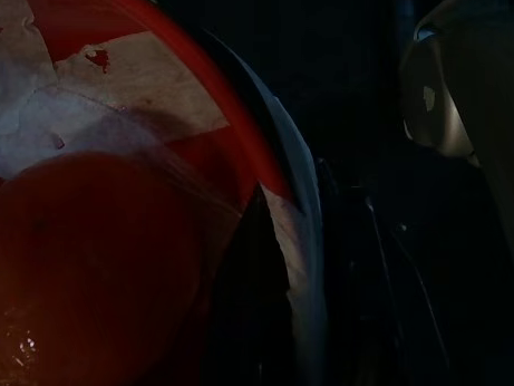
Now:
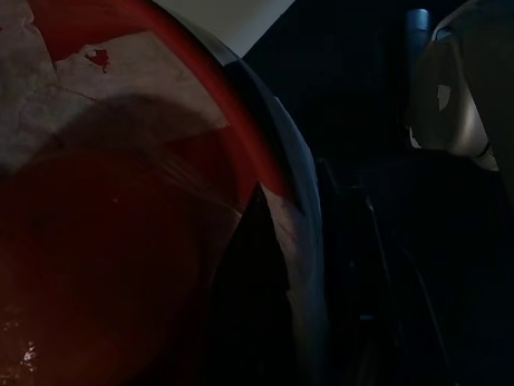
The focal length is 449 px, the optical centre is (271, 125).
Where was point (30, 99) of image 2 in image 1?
moved
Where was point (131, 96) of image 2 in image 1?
moved
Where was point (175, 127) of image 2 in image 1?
moved
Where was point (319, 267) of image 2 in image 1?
on the gripper
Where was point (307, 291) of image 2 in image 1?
on the gripper
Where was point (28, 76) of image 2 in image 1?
moved
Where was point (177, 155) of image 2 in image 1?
moved
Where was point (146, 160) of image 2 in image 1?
moved
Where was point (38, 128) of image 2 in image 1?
moved
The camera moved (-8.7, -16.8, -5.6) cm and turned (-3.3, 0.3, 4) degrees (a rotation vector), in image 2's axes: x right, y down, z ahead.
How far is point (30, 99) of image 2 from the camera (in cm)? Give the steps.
In image 1: it moved, so can't triangulate
Depth by eye ~ 14.2 cm
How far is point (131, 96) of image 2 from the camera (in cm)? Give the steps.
In image 1: it moved, so can't triangulate
Depth by eye ~ 13.4 cm
